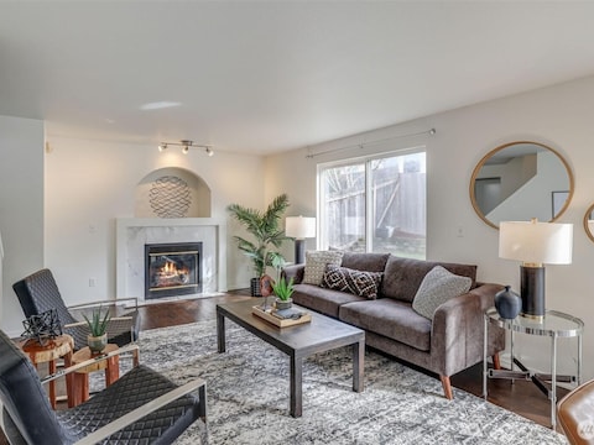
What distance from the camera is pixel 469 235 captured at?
3.52m

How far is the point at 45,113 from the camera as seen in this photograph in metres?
3.45

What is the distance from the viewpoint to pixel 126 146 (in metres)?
5.06

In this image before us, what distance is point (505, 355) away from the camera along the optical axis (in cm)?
327

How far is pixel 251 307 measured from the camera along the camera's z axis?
3.25m

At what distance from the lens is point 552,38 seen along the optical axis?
85.5 inches

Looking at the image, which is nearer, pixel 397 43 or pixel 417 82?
pixel 397 43

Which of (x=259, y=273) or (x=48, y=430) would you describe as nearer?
(x=48, y=430)

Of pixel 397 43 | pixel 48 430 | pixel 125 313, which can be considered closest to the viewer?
pixel 48 430

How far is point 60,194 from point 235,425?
13.3 feet

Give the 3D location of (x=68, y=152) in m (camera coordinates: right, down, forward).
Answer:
(-3.13, -0.96, 4.60)

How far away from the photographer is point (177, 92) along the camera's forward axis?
2.97m

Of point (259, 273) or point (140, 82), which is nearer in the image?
point (140, 82)

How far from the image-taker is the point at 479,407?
8.06 feet

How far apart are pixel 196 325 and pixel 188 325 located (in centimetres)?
9

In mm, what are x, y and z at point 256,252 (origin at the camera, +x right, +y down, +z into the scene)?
(-678, 500, 5732)

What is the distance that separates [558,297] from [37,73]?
14.5 ft

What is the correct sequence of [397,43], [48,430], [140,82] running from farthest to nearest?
[140,82] → [397,43] → [48,430]

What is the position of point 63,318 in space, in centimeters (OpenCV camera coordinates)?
(-187, 77, 269)

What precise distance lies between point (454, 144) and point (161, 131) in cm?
345

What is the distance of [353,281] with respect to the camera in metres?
3.88

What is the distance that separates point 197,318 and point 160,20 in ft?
11.5

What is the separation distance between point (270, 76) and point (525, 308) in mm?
2544
